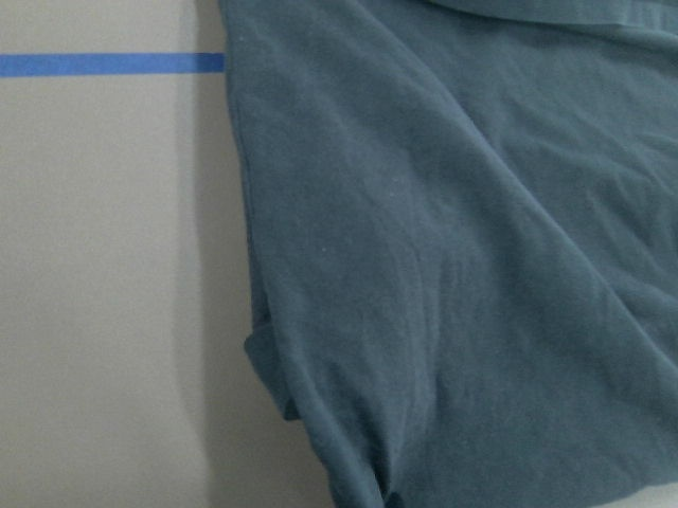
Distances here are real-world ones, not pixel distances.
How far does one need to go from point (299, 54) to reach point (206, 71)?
40 millimetres

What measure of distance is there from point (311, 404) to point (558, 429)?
0.106m

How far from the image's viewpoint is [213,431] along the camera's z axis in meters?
0.162

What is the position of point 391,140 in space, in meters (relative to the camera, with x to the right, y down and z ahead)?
(0.022, -0.050, 0.210)

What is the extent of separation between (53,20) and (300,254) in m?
0.132

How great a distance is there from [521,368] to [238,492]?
12.1 centimetres

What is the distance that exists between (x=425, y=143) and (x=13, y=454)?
0.183 m

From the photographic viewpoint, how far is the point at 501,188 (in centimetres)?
21.7

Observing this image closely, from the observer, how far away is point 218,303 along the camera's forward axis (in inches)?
6.93

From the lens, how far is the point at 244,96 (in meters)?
0.200

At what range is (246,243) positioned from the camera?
0.187 m

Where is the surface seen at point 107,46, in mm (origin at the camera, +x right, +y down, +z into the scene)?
(-92, -83, 194)

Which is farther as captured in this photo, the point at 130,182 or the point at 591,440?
the point at 591,440

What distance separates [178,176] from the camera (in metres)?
0.186

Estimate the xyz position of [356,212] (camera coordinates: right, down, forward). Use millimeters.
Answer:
(7, -18, 193)

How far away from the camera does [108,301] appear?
0.540 feet

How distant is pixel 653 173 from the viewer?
271mm

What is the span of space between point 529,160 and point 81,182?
197 mm

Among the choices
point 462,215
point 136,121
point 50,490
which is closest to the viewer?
point 50,490

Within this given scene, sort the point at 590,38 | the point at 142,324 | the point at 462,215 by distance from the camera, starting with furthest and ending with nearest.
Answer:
the point at 590,38, the point at 462,215, the point at 142,324

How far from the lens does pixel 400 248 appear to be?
194 mm

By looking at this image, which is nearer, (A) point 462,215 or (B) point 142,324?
(B) point 142,324

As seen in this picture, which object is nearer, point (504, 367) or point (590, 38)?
point (504, 367)
